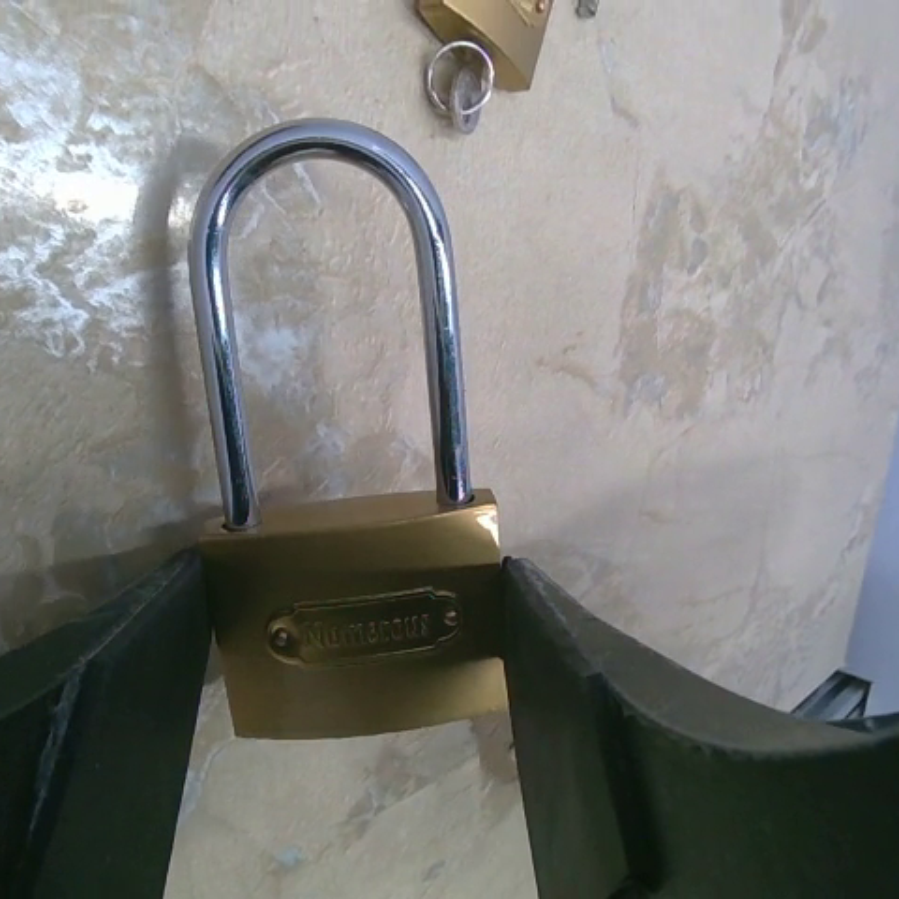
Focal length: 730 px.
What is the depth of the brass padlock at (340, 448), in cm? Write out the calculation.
Actual span ~ 11.3 cm
Opposite edges: (313, 120), (364, 732)
Span in the image = sqrt((364 - 313)**2 + (732 - 120)**2) = 614 px
Distance = focal length * actual span / span in the image = 730 * 11.3 / 614 = 13.4 cm
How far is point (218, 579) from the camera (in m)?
0.135
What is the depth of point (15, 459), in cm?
12.3
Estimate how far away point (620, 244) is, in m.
0.234
